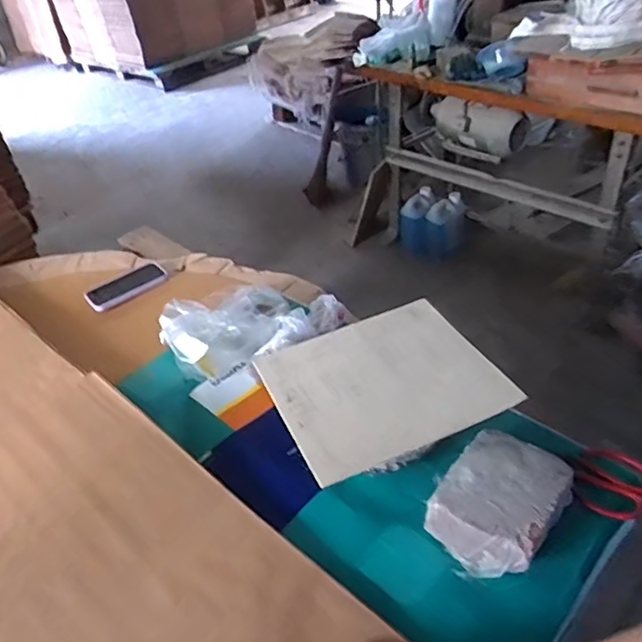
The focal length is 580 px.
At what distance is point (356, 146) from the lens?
2860 mm

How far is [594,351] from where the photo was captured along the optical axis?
1.761m

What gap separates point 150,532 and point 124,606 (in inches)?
3.33

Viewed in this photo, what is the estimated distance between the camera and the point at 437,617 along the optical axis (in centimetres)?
60.6

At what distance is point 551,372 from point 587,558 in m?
1.315

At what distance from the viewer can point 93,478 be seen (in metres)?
0.723

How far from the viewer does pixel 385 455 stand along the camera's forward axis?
67.3 centimetres

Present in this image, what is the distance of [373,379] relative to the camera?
2.520ft

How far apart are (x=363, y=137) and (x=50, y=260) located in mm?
1884

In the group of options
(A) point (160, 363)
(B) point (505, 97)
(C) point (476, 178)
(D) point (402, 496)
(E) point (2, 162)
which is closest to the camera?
(D) point (402, 496)

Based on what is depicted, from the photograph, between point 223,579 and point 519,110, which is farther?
point 519,110

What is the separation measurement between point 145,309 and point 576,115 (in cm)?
117.2

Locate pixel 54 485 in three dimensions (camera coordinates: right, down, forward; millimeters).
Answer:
(-332, 204, 716)

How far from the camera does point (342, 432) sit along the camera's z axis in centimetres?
70.3

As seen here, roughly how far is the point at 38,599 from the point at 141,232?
89.8cm

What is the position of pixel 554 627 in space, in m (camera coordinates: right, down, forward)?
(0.238, 0.312, 0.585)

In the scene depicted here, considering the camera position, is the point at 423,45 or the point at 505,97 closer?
the point at 505,97

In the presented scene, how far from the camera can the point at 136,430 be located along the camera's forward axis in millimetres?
775

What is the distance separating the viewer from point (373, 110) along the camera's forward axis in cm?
264.9

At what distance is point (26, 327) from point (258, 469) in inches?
21.14

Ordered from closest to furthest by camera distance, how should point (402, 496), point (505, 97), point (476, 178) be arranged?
1. point (402, 496)
2. point (505, 97)
3. point (476, 178)

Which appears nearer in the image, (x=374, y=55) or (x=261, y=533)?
(x=261, y=533)

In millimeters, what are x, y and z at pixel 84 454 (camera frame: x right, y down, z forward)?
(-307, 174, 749)
